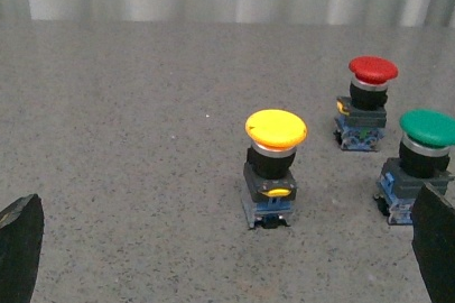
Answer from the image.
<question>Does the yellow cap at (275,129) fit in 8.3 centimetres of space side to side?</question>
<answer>Yes</answer>
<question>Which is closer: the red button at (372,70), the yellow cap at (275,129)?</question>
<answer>The yellow cap</answer>
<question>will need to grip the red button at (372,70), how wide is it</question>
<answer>Approximately 3.6 centimetres</answer>
